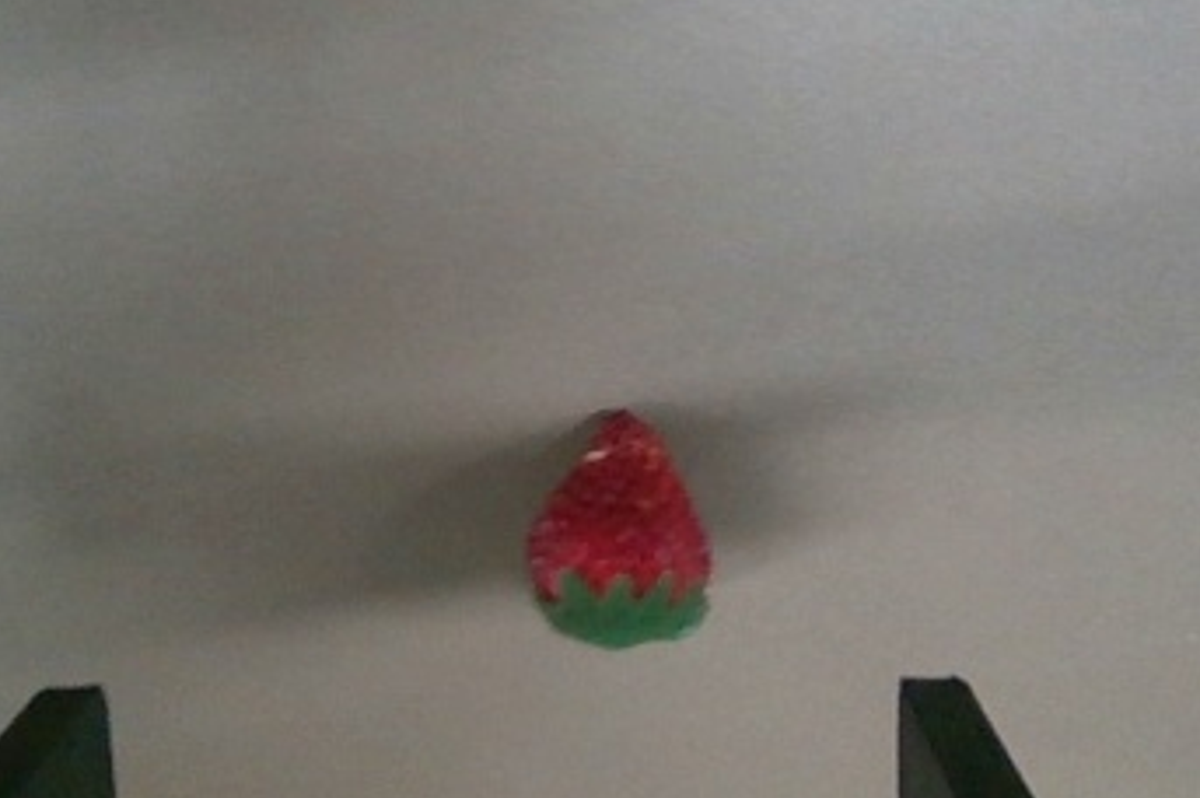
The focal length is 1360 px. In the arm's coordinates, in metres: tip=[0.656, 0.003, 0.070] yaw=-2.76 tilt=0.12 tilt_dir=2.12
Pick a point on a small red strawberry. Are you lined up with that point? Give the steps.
Small red strawberry: pixel (613, 551)
Going straight down, the gripper lands at: (521, 454)
Offset right in the picture: about 0.016 m
Offset up in the picture: about -0.009 m
Picture right, in the arm's axes = (cos(yaw), sin(yaw)) = (cos(-2.76), sin(-2.76)) = (-0.928, -0.372)
Picture up, in the arm's axes = (-sin(yaw), cos(yaw)) = (0.372, -0.928)
Move = offset right * picture right + offset up * picture up = 0.016 * (-0.928, -0.372) + (-0.009) * (0.372, -0.928) = (-0.018, 0.002) m
New position = tip + move = (0.656, 0.003) + (-0.018, 0.002) = (0.638, 0.005) m
Length of the move = sqrt((-0.018)^2 + 0.002^2) = 0.018 m
Lined up (within 0.02 m)? 0.018 < 0.02, so yes
